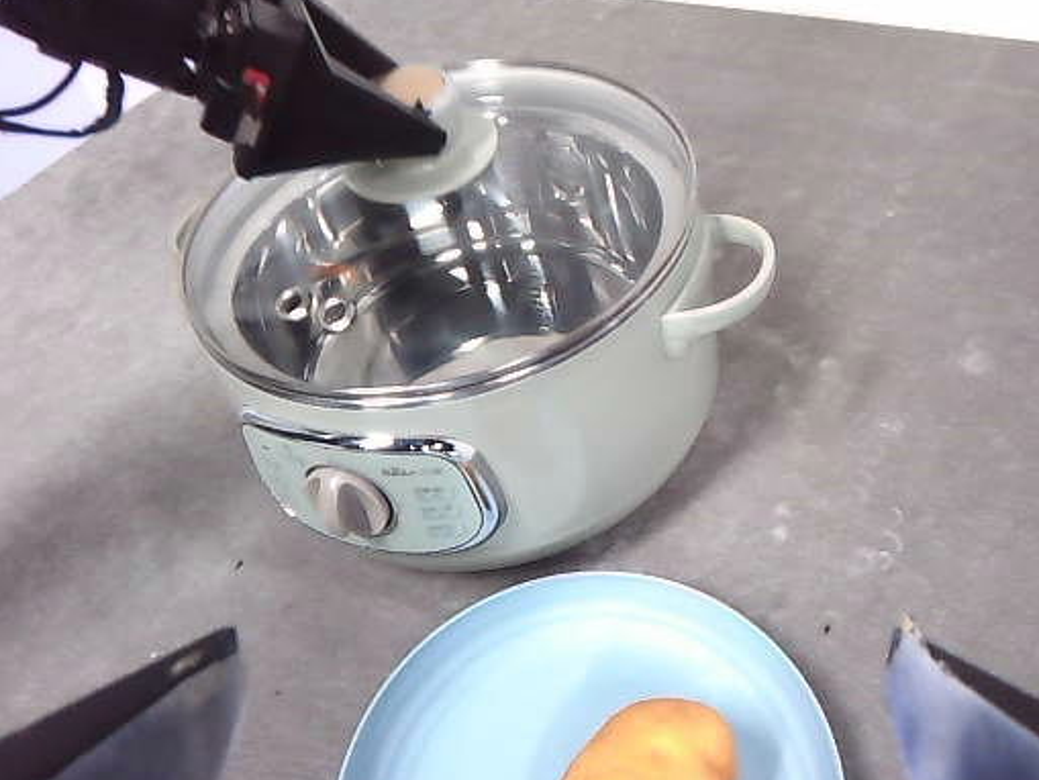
Not the pixel distance, the real one: how far is the steamer at (572, 437) from the plate at (452, 764) (centimetres)?
It comes to 14.9 cm.
i wonder if the steamer at (572, 437) is wider than 40 cm
Reply YES or NO.
NO.
